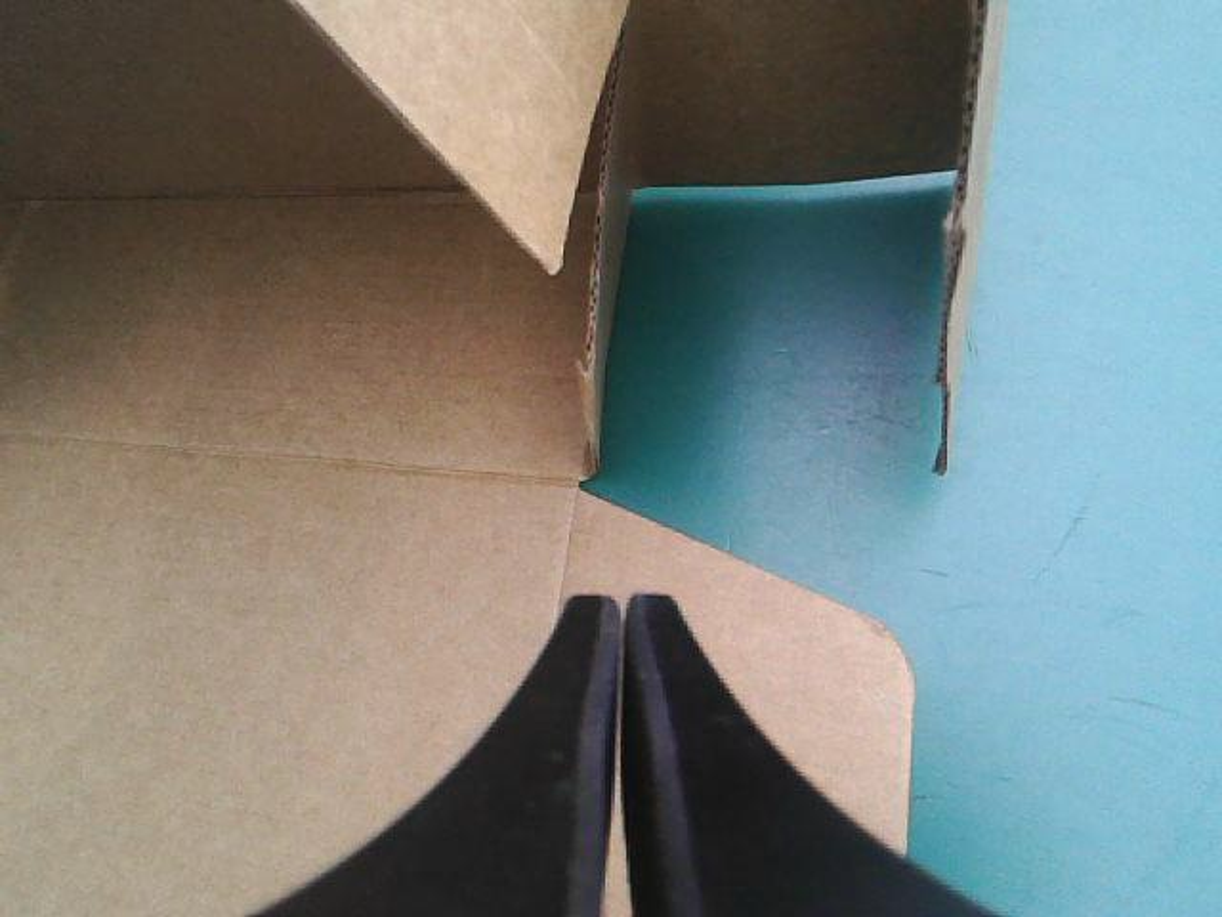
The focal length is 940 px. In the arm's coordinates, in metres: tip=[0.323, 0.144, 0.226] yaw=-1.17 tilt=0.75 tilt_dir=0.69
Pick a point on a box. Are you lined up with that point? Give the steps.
Box: pixel (302, 381)
Spot straight below the gripper: (743, 716)
Error right in the image ≈ -0.143 m
Error up in the image ≈ 0.105 m
Image right, in the arm's axes = (cos(yaw), sin(yaw)) = (cos(-1.17), sin(-1.17)) = (0.390, -0.921)
Image up, in the arm's axes = (-sin(yaw), cos(yaw)) = (0.921, 0.390)
Move = error right · image right + error up · image up = -0.143 · (0.390, -0.921) + 0.105 · (0.921, 0.390) = (0.041, 0.173) m
Target = tip + move = (0.323, 0.144) + (0.041, 0.173) = (0.364, 0.317) m
Distance to move = √(0.041² + 0.173²) = 0.178 m
Lined up (within 0.02 m)? 0.178 ≥ 0.02, so no
